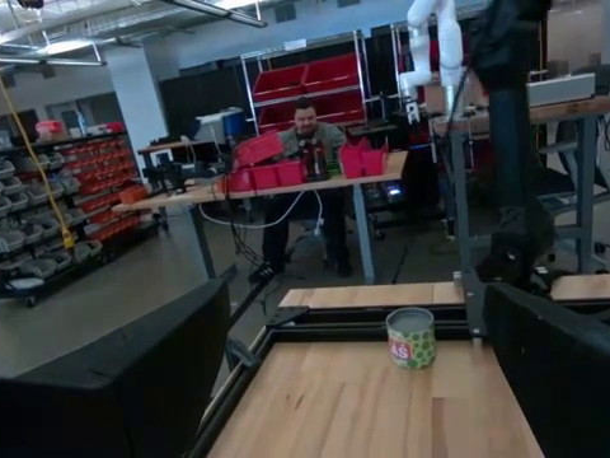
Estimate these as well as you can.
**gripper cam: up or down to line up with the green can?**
Move the hand down.

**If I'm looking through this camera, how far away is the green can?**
Maybe 53 centimeters.

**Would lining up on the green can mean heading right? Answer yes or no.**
yes

